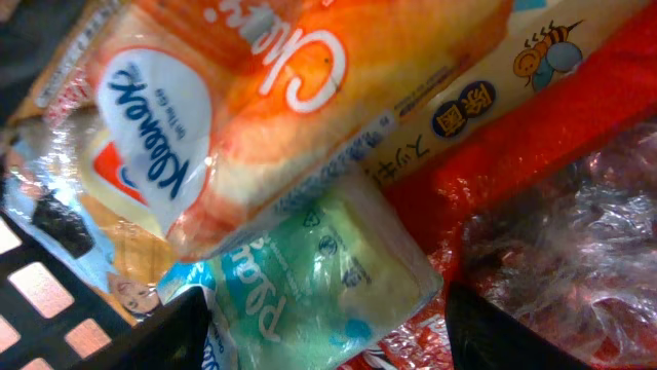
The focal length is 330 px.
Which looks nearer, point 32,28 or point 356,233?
point 356,233

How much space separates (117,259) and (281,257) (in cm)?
7.3

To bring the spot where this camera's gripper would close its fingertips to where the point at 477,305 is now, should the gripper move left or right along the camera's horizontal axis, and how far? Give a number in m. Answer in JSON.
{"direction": "right", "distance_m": 0.037}

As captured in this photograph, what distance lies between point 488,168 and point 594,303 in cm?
5.2

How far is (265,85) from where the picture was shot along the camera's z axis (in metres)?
0.06

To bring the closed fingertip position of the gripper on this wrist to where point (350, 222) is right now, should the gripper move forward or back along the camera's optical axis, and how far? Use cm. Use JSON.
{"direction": "back", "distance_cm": 2.6}

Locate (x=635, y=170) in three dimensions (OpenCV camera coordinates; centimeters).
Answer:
(7.6, -0.4, 8.2)

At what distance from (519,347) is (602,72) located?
0.07m

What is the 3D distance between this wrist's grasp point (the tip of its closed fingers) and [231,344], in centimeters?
2.7

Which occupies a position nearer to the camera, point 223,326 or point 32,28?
point 223,326

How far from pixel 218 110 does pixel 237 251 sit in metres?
0.04

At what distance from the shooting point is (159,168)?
6.9cm

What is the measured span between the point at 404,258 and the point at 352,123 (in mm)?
31

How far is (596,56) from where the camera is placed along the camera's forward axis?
8.0cm

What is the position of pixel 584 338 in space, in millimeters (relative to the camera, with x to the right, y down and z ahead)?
(76, 46, 98)

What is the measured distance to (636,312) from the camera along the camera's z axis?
9.2cm

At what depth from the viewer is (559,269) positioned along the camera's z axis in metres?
0.09

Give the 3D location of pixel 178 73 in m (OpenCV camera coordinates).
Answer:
(-0.030, -0.023, 0.067)

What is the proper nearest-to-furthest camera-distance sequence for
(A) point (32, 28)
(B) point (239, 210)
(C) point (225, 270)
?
(B) point (239, 210) < (C) point (225, 270) < (A) point (32, 28)

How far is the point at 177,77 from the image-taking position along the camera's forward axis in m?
0.07

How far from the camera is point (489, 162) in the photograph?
8.7 centimetres

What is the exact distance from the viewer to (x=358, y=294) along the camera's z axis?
6.9 cm

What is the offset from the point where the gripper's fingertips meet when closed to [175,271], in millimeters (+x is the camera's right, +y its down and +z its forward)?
(-44, -9, 1)

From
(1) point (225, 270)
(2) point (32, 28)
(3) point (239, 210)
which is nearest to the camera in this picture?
(3) point (239, 210)

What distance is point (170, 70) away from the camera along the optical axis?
0.07m
